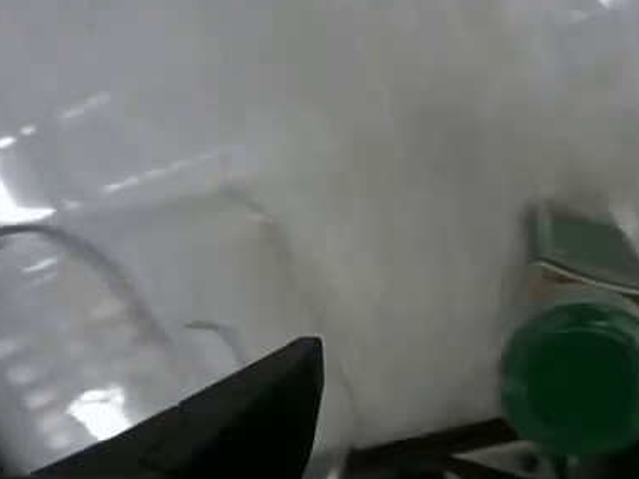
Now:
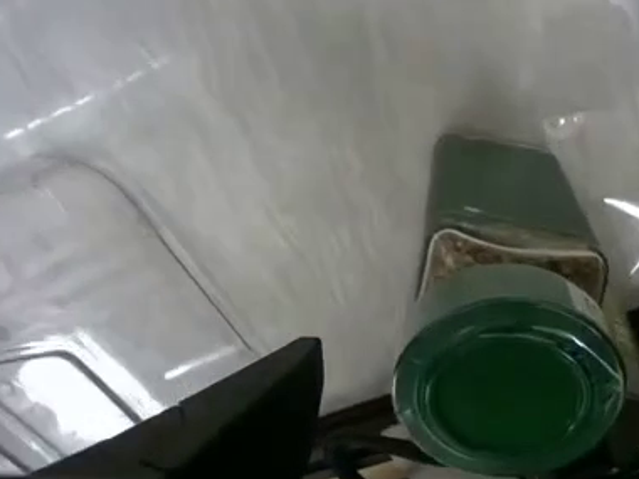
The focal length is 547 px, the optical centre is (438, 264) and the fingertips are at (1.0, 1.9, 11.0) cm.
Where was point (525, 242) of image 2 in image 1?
[599, 276]
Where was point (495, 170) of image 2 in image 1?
[575, 231]
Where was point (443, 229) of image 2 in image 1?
[537, 262]
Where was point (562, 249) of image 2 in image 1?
[628, 288]
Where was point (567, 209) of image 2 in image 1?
[633, 265]
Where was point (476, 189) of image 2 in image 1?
[562, 238]
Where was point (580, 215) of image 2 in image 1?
out of view
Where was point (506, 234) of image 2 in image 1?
[586, 268]
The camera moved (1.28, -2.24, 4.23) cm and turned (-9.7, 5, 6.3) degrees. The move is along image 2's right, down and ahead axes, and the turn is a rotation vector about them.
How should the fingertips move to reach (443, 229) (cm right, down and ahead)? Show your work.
Same point in image 1: (537, 262)
Lens distortion: small
With the camera's turn undone = (537, 262) rotated by (9.7, -5, -6.3) degrees = (484, 161)
Shift in y = 161 - 229 = -68 px
Pixels from centre = 161 - 264 = -103 px
Depth = (focal length * move down - pixels from centre * move ahead) / shift = (547 * (-2.24) - (-103) * 4.23) / (-68) = (-1225.28 - (-435.69)) / (-68) = -789.59 / (-68) = 11.6 cm
Right of the camera = (x - centre x) * depth / focal length = (443 - 438) * 11.6 / 547 = 0.1 cm
Down from the camera = (y - centre y) * depth / focal length = (229 - 264) * 11.6 / 547 = -0.7 cm
Offset = (right, down, depth) - fingertips = (0.1, -0.7, 11.6) - (1.0, 1.9, 11.0) = (-0.9, -2.6, 0.6) cm
Between the fingers? no
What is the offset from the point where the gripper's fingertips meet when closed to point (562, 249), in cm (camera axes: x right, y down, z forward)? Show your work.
Same point in image 1: (628, 288)
Lens distortion: small
With the camera's turn undone = (628, 288) rotated by (9.7, -5, -6.3) degrees = (574, 178)
Shift in y = 178 - 249 = -71 px
Pixels from centre = 178 - 264 = -86 px
Depth = (focal length * move down - pixels from centre * move ahead) / shift = (547 * (-2.24) - (-86) * 4.23) / (-71) = (-1225.28 - (-363.78)) / (-71) = -861.5 / (-71) = 12.1 cm
Right of the camera = (x - centre x) * depth / focal length = (562 - 438) * 12.1 / 547 = 2.7 cm
Down from the camera = (y - centre y) * depth / focal length = (249 - 264) * 12.1 / 547 = -0.3 cm
Offset = (right, down, depth) - fingertips = (2.7, -0.3, 12.1) - (1.0, 1.9, 11.0) = (1.7, -2.2, 1.1) cm
Between the fingers? no
